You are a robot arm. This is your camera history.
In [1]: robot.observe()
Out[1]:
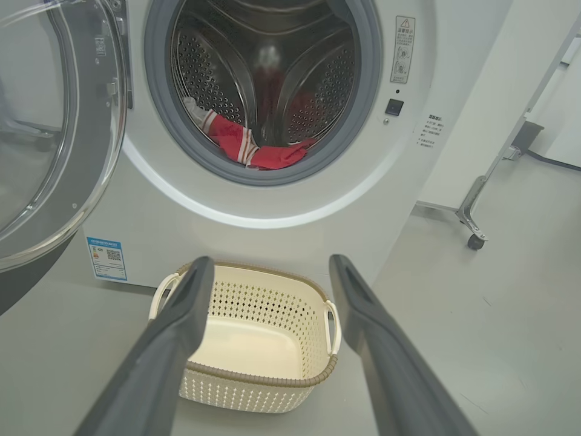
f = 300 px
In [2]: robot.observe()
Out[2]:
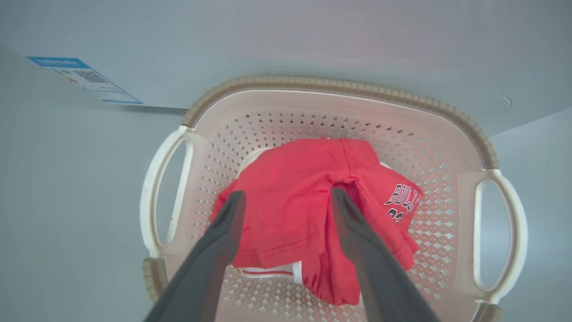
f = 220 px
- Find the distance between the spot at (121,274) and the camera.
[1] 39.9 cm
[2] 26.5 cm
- 2
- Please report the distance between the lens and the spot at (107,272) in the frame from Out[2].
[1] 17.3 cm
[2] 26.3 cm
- 2
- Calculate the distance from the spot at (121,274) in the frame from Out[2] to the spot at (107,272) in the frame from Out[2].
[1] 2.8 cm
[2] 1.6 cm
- 2
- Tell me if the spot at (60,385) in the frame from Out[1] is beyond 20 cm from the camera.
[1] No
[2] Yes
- 2
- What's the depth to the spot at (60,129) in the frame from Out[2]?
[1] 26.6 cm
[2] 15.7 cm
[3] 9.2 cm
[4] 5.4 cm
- 1
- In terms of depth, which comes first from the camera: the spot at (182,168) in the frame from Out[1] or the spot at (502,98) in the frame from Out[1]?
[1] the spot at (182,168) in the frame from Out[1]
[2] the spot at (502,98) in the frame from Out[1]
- 1
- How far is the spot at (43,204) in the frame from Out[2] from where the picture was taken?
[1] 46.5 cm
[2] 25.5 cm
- 2
